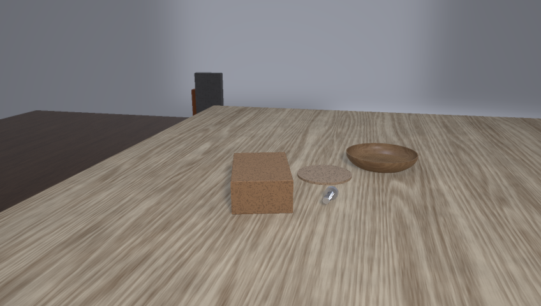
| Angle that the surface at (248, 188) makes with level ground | 90° |
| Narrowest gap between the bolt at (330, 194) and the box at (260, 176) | 42 millimetres |
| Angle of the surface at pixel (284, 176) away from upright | 90° |
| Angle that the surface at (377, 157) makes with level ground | 0° |
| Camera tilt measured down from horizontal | 17° |
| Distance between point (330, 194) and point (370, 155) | 230 millimetres |
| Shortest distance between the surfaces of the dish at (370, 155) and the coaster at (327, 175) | 18 millimetres |
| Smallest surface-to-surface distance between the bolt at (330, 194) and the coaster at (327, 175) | 49 millimetres |
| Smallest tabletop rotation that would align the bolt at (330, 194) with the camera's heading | 23° |
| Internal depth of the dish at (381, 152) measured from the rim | 18 millimetres |
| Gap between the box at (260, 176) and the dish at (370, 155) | 126 millimetres |
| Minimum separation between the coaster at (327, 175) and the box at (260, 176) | 24 millimetres |
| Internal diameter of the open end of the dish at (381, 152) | 120 millimetres |
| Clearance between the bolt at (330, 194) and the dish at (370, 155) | 122 millimetres |
